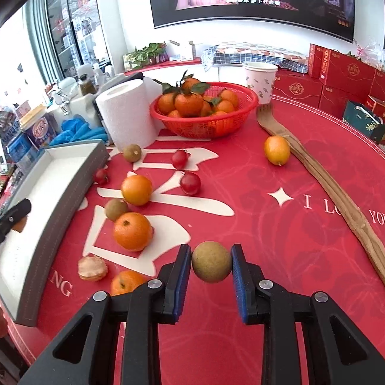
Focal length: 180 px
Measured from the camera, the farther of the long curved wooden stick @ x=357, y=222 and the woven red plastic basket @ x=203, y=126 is the woven red plastic basket.
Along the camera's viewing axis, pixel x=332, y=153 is 8.5 inches out.
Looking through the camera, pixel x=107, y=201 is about 8.6 inches away.
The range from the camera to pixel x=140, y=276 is 5.3 inches.
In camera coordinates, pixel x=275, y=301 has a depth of 2.3 inches.
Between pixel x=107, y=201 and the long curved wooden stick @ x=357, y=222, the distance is 11.8 inches.
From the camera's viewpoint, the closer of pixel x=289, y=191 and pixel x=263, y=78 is pixel x=289, y=191.
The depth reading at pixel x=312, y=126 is 10.5 inches.
